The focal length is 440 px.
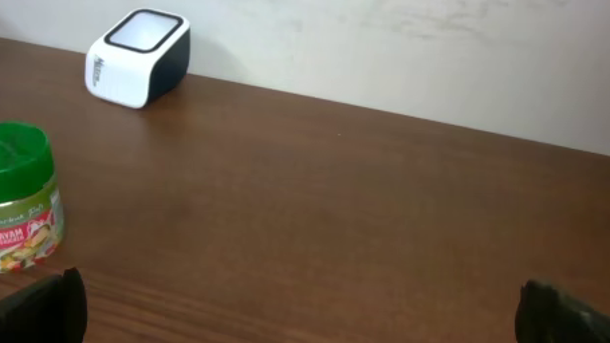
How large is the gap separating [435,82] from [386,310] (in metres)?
0.37

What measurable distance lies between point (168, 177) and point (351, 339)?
22.5 cm

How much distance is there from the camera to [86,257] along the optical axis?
0.32m

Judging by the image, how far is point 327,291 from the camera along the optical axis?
1.081ft

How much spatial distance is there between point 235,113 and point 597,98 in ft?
1.58

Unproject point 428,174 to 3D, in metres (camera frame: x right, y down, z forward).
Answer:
(0.139, 0.003, 0.498)

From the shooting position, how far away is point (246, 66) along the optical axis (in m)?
0.62

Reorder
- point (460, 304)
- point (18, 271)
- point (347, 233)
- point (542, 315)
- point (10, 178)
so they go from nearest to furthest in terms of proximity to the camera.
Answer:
point (542, 315)
point (10, 178)
point (18, 271)
point (460, 304)
point (347, 233)

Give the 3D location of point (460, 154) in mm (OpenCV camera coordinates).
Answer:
(195, -22, 553)

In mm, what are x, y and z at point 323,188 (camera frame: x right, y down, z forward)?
(19, 16, 443)

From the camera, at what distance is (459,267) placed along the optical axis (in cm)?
37.7

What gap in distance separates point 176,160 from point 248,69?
232 millimetres

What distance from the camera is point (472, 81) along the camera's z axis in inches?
23.31

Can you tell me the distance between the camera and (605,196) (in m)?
0.52

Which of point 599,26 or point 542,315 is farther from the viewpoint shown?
point 599,26

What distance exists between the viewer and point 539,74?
577mm

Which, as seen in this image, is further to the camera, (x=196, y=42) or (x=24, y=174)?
(x=196, y=42)

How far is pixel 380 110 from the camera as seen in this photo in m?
0.62

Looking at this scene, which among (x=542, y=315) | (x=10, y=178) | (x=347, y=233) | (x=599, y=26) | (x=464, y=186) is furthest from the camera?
(x=599, y=26)

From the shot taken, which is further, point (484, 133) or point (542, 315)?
point (484, 133)

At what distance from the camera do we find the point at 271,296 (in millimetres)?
317

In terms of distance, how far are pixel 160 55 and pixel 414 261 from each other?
0.36 meters

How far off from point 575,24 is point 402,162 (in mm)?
284
